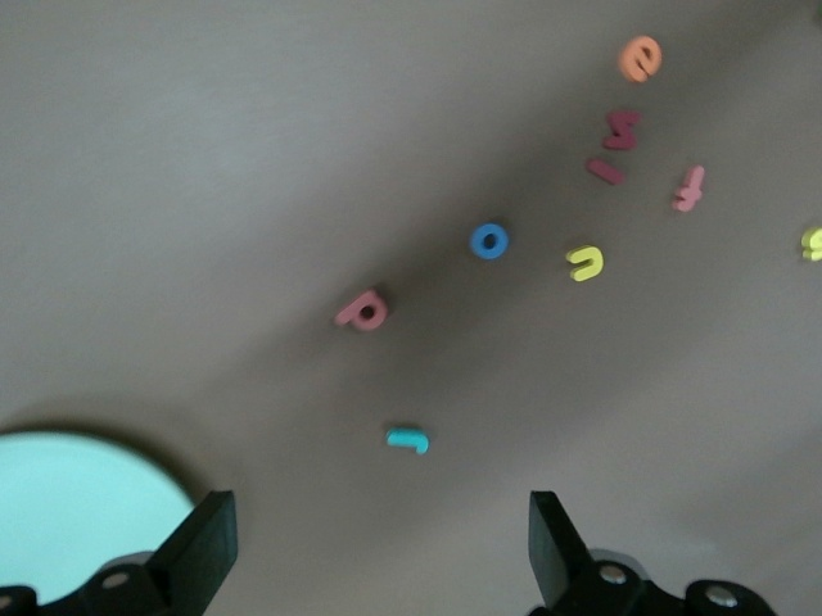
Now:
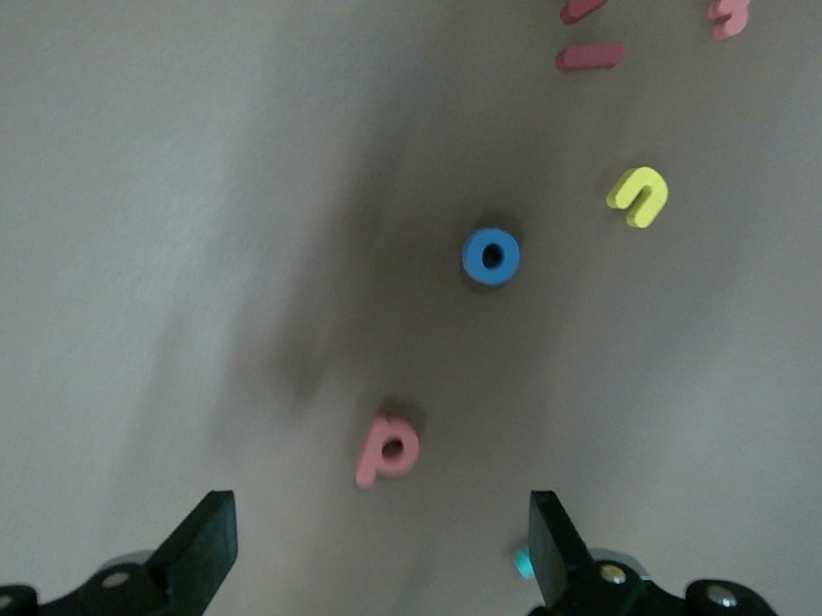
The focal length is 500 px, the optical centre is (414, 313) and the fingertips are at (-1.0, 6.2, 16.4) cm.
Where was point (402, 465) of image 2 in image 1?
[367, 325]
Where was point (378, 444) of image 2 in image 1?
[361, 304]
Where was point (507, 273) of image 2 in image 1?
[494, 255]
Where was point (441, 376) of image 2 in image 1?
[419, 290]
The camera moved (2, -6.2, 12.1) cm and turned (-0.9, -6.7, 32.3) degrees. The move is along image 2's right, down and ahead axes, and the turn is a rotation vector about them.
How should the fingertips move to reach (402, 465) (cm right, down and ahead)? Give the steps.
In image 1: (367, 325)
Lens distortion: small
Corrected for the turn = (367, 325) rotated by (0.9, 6.7, -32.3) degrees = (434, 325)
Disparity in y = 325 - 465 = -140 px
Pixels from centre = 325 - 313 = 12 px
Depth = (focal length * move down - pixels from centre * move ahead) / disparity = (500 * (-6.2) - 12 * 12.1) / (-140) = (-3100 - 145.2) / (-140) = -3245.2 / (-140) = 23.2 cm
Right of the camera = (x - centre x) * depth / focal length = (402 - 414) * 23.2 / 500 = -0.6 cm
Down from the camera = (y - centre y) * depth / focal length = (465 - 313) * 23.2 / 500 = 7.1 cm
Offset = (right, down, depth) - fingertips = (-0.6, 7.1, 23.2) - (-1.0, 6.2, 16.4) = (0.4, 0.9, 6.8) cm
If I closed now, would that point be between the fingertips? no
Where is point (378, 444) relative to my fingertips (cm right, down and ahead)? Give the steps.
In image 1: (361, 304)
Lens distortion: small
Corrected for the turn = (361, 304) rotated by (0.9, 6.7, -32.3) degrees = (418, 310)
Disparity in y = 310 - 444 = -134 px
Pixels from centre = 310 - 313 = -3 px
Depth = (focal length * move down - pixels from centre * move ahead) / disparity = (500 * (-6.2) - (-3) * 12.1) / (-134) = (-3100 - (-36.3)) / (-134) = -3063.7 / (-134) = 22.9 cm
Right of the camera = (x - centre x) * depth / focal length = (378 - 414) * 22.9 / 500 = -1.6 cm
Down from the camera = (y - centre y) * depth / focal length = (444 - 313) * 22.9 / 500 = 6.0 cm
Offset = (right, down, depth) - fingertips = (-1.6, 6.0, 22.9) - (-1.0, 6.2, 16.4) = (-0.6, -0.2, 6.5) cm
If I closed now, would that point be between the fingertips? no
